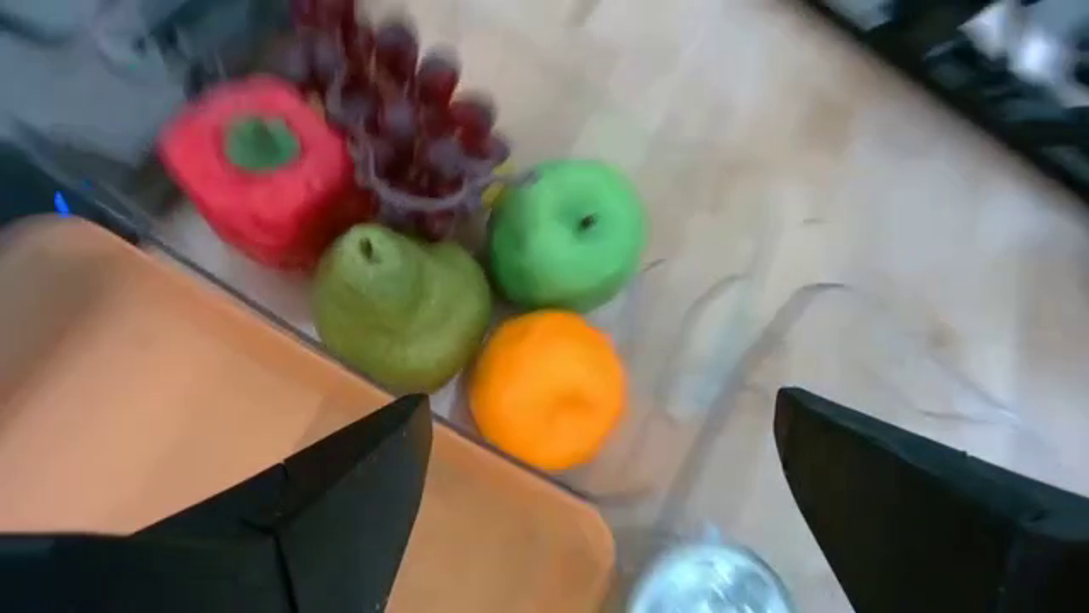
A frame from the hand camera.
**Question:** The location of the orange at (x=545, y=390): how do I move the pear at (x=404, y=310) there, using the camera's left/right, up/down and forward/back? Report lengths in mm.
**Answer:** right 54, down 32 and forward 11

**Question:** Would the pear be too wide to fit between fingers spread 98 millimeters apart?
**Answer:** no

